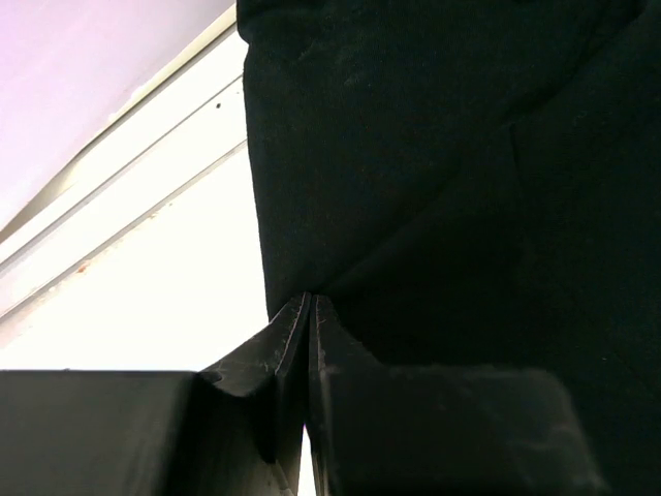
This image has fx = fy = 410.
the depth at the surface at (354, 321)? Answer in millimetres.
I'd estimate 147 millimetres.
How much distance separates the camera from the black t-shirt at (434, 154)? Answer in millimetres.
About 136 millimetres.
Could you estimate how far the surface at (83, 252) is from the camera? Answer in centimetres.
I'd estimate 19.0 centimetres.
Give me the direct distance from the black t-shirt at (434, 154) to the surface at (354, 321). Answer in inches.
roughly 2.6 inches
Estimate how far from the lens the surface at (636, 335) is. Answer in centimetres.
The surface at (636, 335) sits about 12.3 centimetres away.
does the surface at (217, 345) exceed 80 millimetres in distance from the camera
yes
